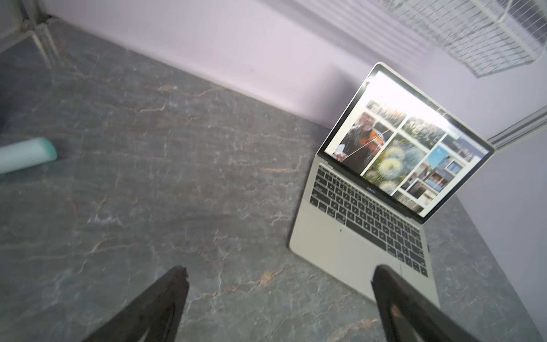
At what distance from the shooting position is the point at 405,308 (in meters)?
0.068

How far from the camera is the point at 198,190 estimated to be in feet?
0.935

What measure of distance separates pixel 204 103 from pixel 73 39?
0.238 meters

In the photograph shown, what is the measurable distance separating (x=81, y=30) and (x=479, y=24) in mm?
641

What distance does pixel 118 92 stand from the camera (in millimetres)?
319

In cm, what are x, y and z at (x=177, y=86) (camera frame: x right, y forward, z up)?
(-19.6, 38.0, 15.2)

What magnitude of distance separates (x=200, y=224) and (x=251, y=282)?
98mm

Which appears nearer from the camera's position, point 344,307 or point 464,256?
point 344,307

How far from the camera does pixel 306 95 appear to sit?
510mm

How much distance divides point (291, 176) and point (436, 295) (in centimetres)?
34.5

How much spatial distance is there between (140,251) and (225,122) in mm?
246

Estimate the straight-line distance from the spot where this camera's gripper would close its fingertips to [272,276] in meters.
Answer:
0.191

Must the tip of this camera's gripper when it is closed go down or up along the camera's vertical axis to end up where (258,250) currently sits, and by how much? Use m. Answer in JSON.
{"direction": "down", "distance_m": 0.059}

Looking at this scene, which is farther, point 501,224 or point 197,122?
point 501,224

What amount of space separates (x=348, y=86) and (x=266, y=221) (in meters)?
0.393

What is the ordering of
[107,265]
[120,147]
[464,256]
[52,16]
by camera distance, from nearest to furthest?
[107,265]
[120,147]
[52,16]
[464,256]

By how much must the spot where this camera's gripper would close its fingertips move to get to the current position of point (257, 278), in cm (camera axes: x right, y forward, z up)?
(-2.4, 16.0, -8.6)

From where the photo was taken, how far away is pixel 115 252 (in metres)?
0.210

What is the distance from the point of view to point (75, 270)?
19.0 centimetres

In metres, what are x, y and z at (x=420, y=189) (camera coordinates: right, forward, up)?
(0.323, 0.430, -0.045)

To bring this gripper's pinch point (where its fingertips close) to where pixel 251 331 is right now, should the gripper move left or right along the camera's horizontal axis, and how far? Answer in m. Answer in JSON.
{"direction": "left", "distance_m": 0.028}

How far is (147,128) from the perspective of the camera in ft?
1.002

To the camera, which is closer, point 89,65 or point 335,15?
point 89,65

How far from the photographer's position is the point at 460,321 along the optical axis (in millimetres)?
361

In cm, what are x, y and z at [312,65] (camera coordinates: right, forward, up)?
(8.8, 45.9, 23.0)

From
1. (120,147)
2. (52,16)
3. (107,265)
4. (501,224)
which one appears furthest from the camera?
(501,224)

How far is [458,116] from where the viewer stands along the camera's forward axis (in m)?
0.566
